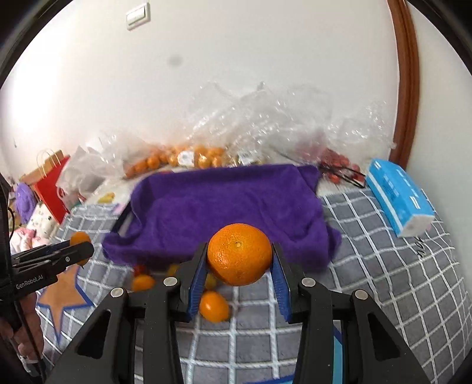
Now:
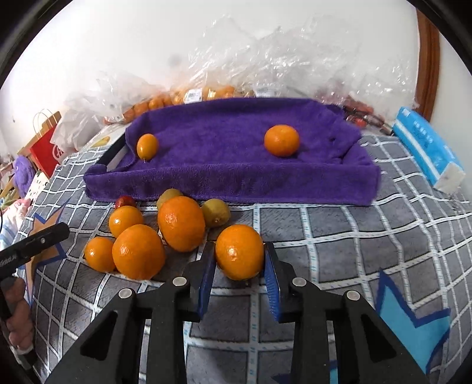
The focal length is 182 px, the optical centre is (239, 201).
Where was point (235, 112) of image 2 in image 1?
[222, 180]
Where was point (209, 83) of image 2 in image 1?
[200, 145]
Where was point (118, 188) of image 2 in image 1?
[132, 256]
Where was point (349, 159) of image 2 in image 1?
[311, 231]
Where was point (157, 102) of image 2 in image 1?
[154, 160]
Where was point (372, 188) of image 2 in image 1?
[326, 256]
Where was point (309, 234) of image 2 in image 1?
[271, 296]
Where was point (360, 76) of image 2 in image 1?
[338, 124]
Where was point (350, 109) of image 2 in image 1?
[326, 165]
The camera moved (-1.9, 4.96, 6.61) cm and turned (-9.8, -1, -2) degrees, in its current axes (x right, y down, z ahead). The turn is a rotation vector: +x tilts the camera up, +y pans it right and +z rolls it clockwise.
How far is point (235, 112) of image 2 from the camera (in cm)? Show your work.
Match in image 1: (222, 180)
Lens distortion: too large to triangulate
Depth ≈ 29.2 cm
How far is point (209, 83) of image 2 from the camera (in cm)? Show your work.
Match in image 1: (200, 145)
Lens distortion: too large to triangulate
Depth ≈ 34.8 cm
